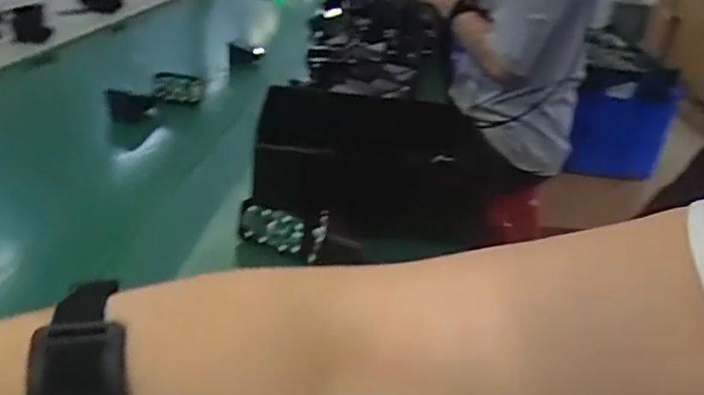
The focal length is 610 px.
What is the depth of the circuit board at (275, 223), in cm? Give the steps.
Edge pixels: (239, 216), (304, 238)
Actual size ≈ 6.2 cm
Size in pixels = sqrt((304 - 239)^2 + (238 - 216)^2) = 69 px
Depth = focal length * actual size / size in pixels = 610 * 6.2 / 69 = 54.8 cm
